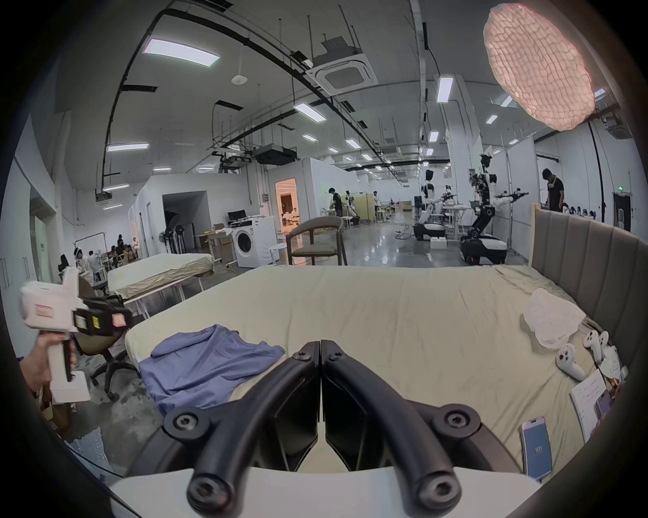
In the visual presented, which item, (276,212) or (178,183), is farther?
(276,212)

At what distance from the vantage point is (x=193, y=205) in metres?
6.930

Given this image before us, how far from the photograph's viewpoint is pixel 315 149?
7994mm

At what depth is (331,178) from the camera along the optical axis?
806.1cm

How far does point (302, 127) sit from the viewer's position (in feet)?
23.120

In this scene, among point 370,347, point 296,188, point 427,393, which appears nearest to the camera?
point 427,393

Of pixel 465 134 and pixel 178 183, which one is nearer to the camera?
pixel 465 134

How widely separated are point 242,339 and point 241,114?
842.6cm

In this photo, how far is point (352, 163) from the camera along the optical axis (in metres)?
7.956

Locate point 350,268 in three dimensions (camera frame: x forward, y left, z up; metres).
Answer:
(1.200, -0.163, -0.059)

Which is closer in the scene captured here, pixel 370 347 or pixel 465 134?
pixel 370 347

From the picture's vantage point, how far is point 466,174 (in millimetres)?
4355

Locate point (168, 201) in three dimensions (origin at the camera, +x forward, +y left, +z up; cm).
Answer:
(590.7, 637.0, 238.5)

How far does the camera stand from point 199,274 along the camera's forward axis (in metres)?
1.724

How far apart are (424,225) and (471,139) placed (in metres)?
3.722

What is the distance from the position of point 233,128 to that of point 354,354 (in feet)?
30.944

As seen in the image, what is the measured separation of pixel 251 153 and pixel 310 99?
330.3 centimetres

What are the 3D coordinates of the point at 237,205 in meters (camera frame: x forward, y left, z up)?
(7.776, 3.864, 2.404)

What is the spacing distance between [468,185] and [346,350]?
247.03 inches

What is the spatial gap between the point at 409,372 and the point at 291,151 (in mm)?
8396

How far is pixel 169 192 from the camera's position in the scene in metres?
5.152

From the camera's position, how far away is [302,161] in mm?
7343

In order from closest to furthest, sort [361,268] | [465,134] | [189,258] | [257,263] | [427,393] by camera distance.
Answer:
[427,393]
[361,268]
[189,258]
[257,263]
[465,134]
